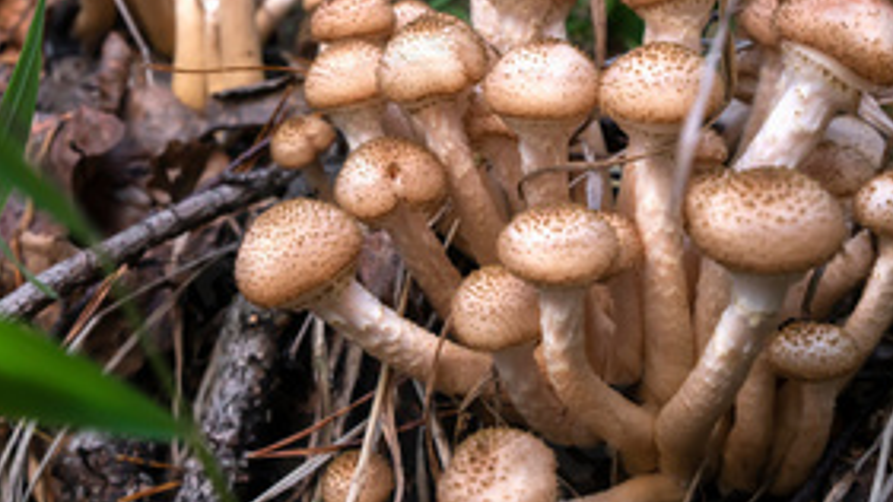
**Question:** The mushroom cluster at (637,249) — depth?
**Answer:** Around 20.5 centimetres

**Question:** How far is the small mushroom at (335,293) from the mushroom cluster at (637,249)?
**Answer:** Around 5.8 centimetres

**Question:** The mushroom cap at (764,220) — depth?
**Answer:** Around 16.7 centimetres

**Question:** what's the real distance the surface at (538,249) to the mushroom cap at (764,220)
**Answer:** Around 3.7 centimetres

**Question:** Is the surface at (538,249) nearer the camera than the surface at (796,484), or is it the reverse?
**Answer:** The surface at (538,249)

